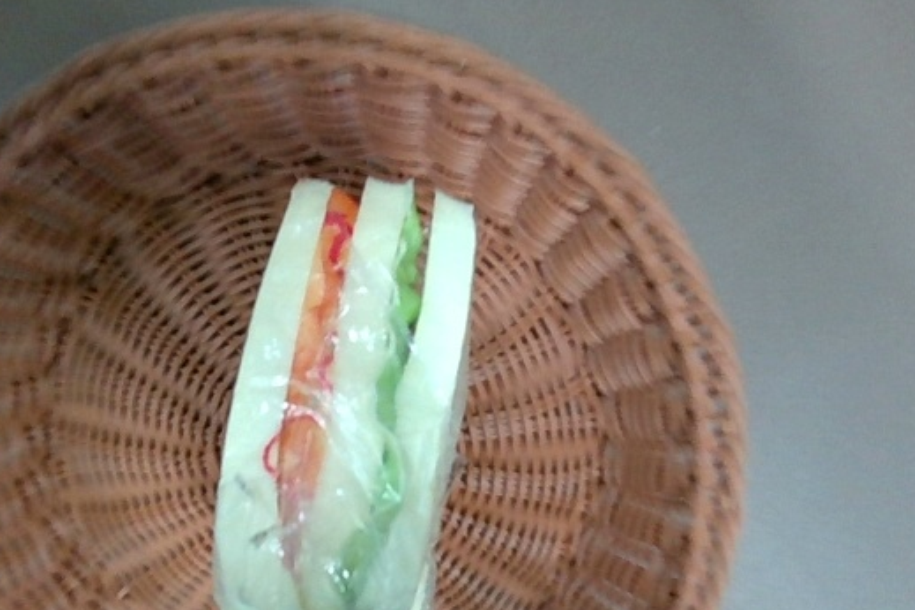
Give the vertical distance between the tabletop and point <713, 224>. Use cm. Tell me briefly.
It's 0.0 cm up.
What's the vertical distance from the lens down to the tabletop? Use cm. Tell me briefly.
The camera is at 27.2 cm.
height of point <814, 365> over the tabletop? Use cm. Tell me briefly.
It's 0.0 cm up.
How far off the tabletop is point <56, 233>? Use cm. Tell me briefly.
It's 2.7 cm up.
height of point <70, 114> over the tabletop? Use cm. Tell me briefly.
It's 5.4 cm up.
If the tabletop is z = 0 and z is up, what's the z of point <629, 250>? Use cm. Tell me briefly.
It's 5.4 cm up.
